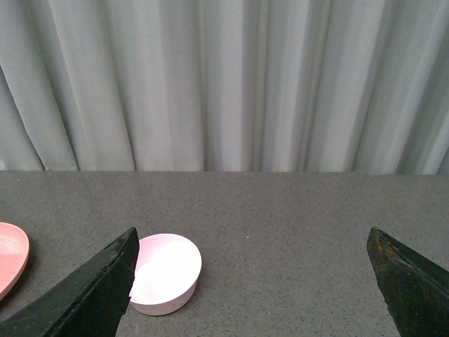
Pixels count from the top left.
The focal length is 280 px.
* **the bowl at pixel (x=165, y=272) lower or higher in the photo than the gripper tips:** lower
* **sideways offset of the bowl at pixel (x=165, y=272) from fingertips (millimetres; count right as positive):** -102
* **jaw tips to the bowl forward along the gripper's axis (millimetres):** 222
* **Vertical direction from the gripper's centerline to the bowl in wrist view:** down
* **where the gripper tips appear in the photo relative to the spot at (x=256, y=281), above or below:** above
